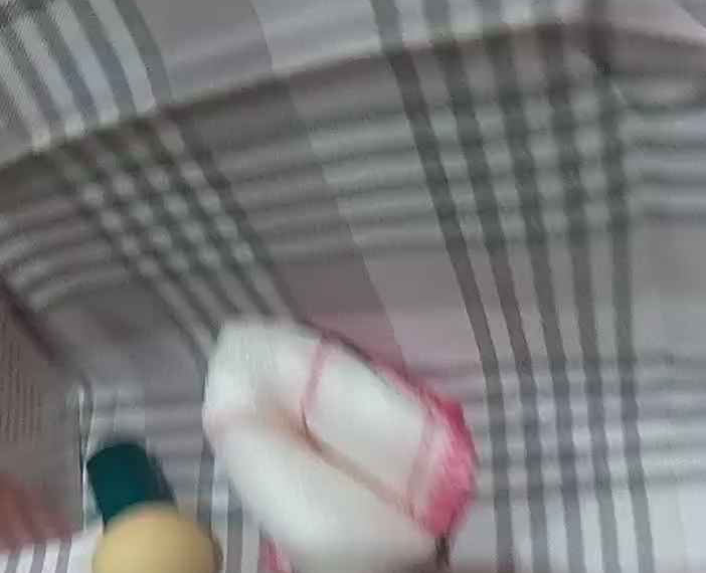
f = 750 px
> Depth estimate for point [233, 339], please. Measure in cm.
17.2cm
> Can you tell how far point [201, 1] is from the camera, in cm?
14.8cm
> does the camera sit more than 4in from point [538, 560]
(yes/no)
yes
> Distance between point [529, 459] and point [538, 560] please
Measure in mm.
31mm
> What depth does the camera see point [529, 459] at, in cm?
21.9cm
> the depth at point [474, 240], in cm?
18.7cm
